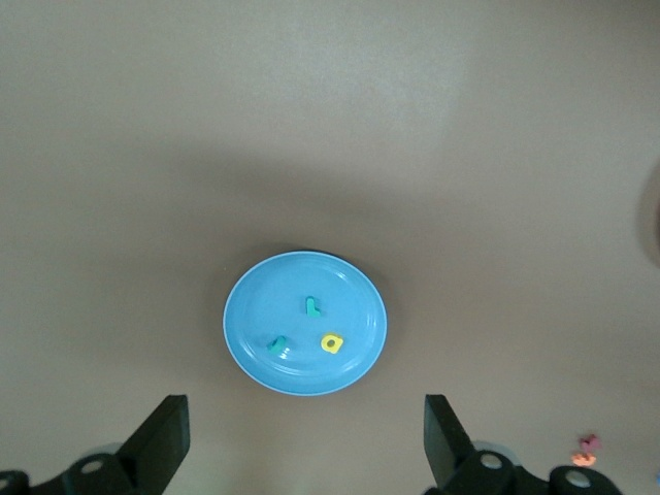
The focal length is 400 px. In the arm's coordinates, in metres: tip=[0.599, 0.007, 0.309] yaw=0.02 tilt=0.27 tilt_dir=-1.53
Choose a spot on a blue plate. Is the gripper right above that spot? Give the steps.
Blue plate: at (258, 309)
Spot straight below the gripper: (321, 209)
Offset right in the image ≈ -0.083 m
Offset up in the image ≈ -0.124 m
Image right, in the arm's axes = (cos(yaw), sin(yaw)) = (cos(0.02), sin(0.02)) = (1.000, 0.020)
Image up, in the arm's axes = (-sin(yaw), cos(yaw)) = (-0.020, 1.000)
Move = offset right * image right + offset up * image up = -0.083 * (1.000, 0.020) + (-0.124) * (-0.020, 1.000) = (-0.081, -0.126) m
Target = tip + move = (0.599, 0.007) + (-0.081, -0.126) = (0.518, -0.119) m
Distance to move = sqrt((-0.081)^2 + (-0.126)^2) = 0.150 m
Lined up (within 0.02 m)? 0.150 >= 0.02, so no
